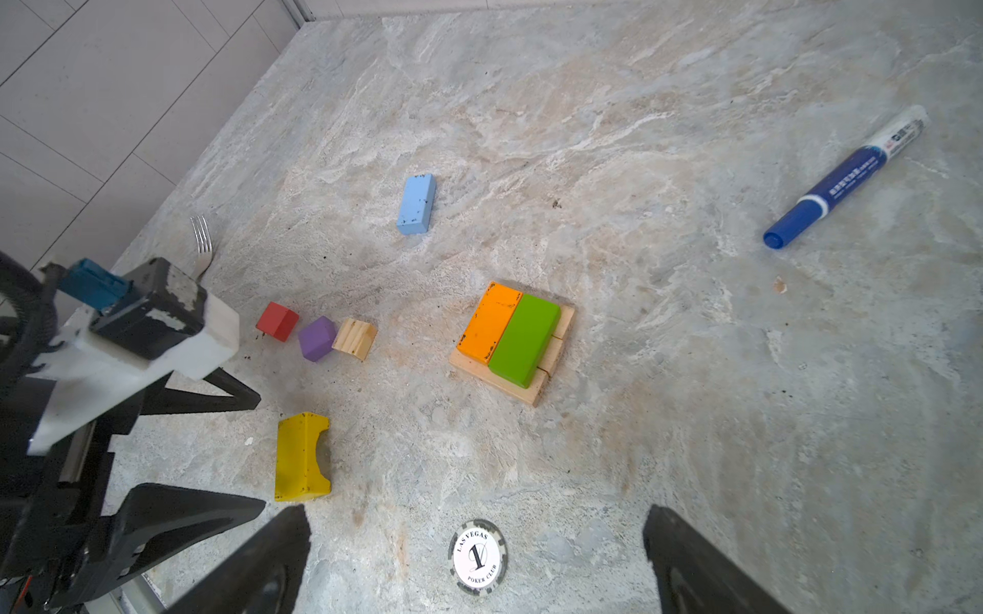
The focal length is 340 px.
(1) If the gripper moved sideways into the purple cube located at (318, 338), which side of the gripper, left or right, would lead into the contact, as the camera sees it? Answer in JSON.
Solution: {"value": "left"}
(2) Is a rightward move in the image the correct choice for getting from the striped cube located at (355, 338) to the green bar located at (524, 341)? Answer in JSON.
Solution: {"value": "yes"}
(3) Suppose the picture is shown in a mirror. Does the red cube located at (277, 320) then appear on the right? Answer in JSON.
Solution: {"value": "yes"}
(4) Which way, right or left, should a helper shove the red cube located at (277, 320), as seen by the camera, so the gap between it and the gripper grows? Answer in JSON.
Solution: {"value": "left"}
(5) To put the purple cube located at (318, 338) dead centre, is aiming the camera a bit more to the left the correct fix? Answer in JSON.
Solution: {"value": "yes"}
